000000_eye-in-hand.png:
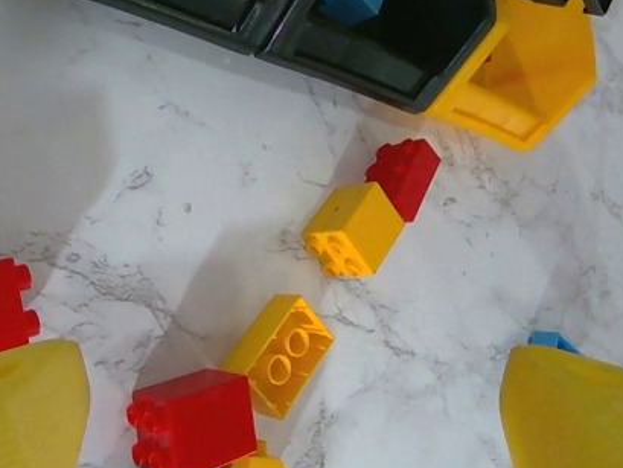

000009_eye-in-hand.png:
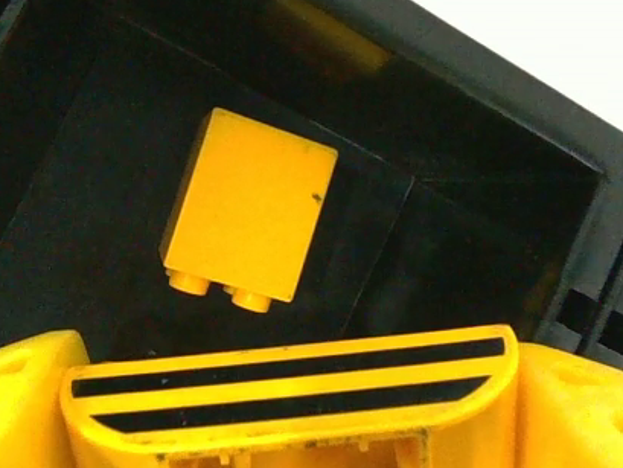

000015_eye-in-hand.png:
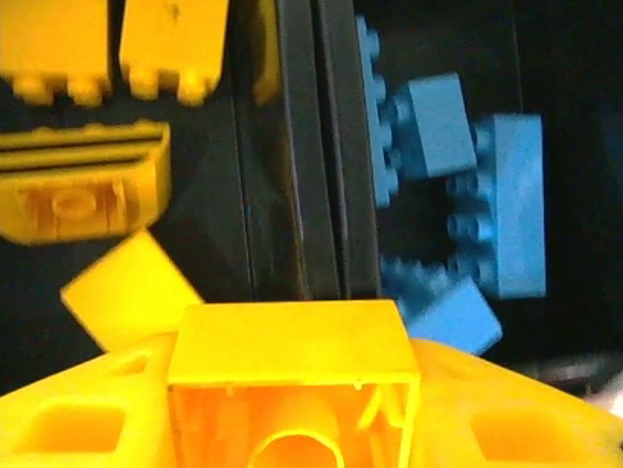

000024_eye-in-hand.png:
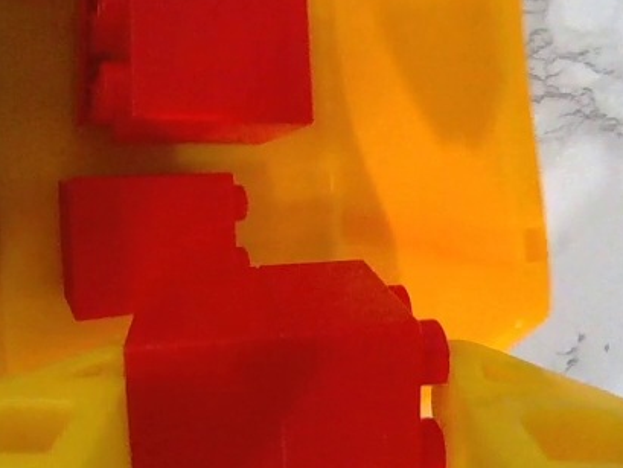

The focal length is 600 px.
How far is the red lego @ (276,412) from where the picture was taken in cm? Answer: roughly 8.1 cm
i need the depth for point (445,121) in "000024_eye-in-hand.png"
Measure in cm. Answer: roughly 13.9 cm
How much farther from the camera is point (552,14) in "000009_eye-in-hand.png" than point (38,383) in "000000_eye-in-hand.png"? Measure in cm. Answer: 11.7 cm
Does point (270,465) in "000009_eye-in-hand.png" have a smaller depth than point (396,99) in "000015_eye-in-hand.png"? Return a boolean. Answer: true
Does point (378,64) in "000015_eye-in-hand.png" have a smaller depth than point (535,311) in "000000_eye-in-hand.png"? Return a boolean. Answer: true
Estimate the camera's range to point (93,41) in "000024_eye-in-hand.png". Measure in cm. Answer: roughly 12.4 cm
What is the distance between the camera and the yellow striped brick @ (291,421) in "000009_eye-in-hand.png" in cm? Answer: roughly 7.5 cm
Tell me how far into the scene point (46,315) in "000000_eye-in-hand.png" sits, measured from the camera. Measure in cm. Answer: roughly 23.0 cm
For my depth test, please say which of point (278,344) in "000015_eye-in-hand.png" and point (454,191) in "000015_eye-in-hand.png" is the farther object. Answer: point (454,191) in "000015_eye-in-hand.png"
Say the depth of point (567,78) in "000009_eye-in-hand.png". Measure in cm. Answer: roughly 20.0 cm
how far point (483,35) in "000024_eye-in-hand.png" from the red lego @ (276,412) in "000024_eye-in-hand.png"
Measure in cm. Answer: roughly 9.0 cm
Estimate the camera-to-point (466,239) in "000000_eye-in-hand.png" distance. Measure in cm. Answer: roughly 41.8 cm
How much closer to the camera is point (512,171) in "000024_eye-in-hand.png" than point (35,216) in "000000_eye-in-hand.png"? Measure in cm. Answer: 10.2 cm
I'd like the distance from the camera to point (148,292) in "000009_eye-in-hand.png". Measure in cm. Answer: roughly 16.5 cm
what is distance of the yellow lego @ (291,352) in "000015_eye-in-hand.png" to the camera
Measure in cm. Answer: roughly 7.9 cm
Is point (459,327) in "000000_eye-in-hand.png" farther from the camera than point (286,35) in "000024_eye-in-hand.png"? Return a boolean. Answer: true
